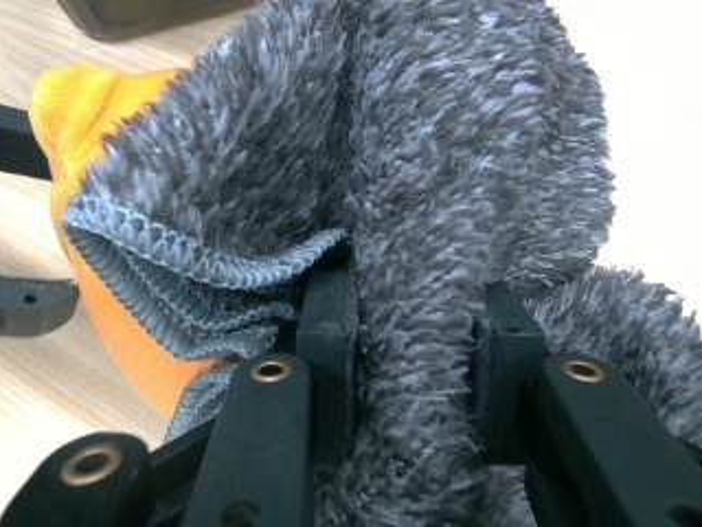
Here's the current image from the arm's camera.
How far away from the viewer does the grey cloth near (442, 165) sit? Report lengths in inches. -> 3.3 in
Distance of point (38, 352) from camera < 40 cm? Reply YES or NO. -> YES
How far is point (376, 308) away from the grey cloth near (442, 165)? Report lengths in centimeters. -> 2.8 cm
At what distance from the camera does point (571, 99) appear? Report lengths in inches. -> 3.9 in
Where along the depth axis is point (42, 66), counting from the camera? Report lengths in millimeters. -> 273 mm
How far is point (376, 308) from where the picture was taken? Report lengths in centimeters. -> 8.4 cm
